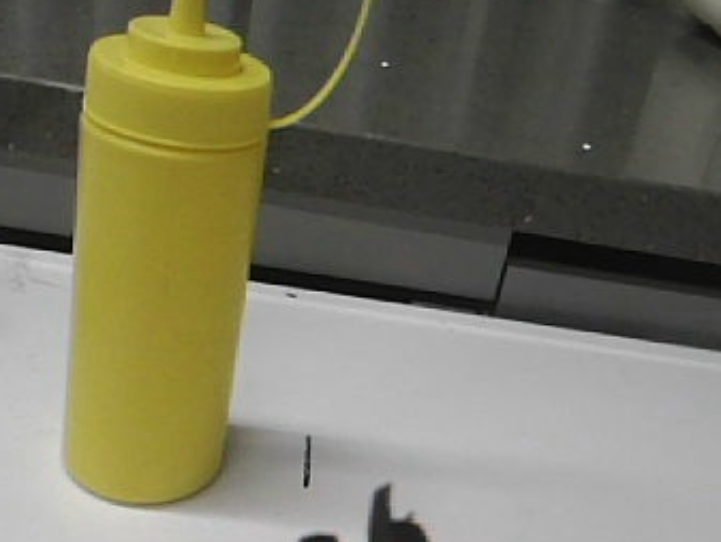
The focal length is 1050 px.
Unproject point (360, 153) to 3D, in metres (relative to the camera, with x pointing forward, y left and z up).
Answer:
(0.558, 0.000, 0.062)

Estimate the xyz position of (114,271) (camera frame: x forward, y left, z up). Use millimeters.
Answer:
(357, 84, 0)

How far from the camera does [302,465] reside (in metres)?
0.44

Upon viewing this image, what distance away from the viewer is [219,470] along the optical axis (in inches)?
16.62

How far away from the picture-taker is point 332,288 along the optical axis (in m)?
0.61

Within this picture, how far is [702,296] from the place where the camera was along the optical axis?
0.61 m

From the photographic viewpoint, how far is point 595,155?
0.60 m

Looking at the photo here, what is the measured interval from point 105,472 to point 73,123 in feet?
0.72

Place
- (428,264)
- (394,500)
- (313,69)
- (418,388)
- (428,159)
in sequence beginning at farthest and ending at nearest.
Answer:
1. (313,69)
2. (428,264)
3. (428,159)
4. (418,388)
5. (394,500)

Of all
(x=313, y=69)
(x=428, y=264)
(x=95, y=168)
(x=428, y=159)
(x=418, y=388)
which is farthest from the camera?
(x=313, y=69)

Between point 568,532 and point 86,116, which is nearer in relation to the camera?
point 86,116

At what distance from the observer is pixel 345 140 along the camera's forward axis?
0.56m

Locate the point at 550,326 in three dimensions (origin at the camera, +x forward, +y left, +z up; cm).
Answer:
(61.6, -11.1, -3.3)

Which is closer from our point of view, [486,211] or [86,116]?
[86,116]

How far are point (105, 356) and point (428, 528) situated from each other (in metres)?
0.14

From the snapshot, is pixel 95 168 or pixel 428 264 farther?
pixel 428 264

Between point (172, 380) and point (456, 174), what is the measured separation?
0.772 feet

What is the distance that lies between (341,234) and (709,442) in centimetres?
22.2

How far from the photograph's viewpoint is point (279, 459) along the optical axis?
1.448ft

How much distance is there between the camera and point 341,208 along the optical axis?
22.92 inches

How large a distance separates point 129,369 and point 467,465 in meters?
0.17

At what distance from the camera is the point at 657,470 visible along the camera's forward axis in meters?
0.49

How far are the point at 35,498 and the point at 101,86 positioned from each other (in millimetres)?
158
